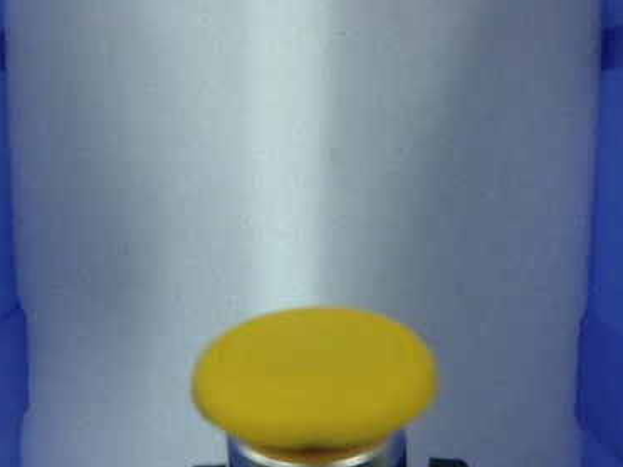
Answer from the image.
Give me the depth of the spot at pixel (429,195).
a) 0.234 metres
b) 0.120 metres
a
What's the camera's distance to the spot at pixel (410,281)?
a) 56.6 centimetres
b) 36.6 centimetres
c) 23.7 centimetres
c
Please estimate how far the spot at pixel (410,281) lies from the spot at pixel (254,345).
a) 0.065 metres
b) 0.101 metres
b
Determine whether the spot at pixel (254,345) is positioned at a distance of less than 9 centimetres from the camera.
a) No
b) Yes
a
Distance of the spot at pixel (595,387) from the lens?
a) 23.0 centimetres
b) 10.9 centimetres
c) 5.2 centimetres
a
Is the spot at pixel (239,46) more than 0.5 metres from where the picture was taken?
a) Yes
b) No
b
